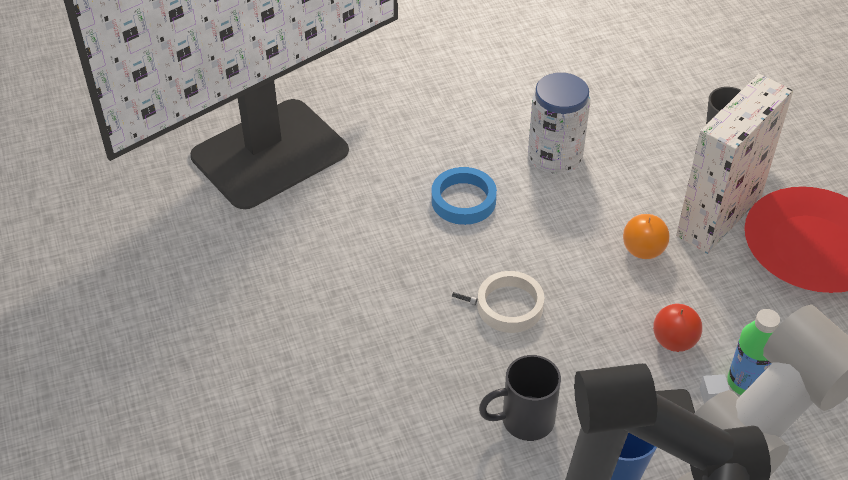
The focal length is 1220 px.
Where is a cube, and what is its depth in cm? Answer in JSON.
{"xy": [713, 386], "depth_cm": 166.1}
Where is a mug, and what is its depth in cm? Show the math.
Position in the image: (524, 410)
Edge pixels: (508, 430), (549, 360)
Size in pixels = √((549 - 508)² + (430 - 360)²) = 81 px
Actual size ≈ 11.0 cm
Depth = focal length · actual size / size in pixels = 1220 · 11.0 / 81 = 165.7 cm
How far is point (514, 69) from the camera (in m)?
2.14
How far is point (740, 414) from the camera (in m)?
1.40
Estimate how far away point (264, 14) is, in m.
1.79
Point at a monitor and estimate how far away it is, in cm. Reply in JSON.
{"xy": [211, 67], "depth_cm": 179.2}
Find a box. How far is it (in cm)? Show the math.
Position in the image: (733, 162)
Edge pixels: (704, 251), (757, 75)
Size in pixels = √((757 - 704)² + (251 - 75)²) = 184 px
Actual size ≈ 27.3 cm
Depth = focal length · actual size / size in pixels = 1220 · 27.3 / 184 = 181.0 cm
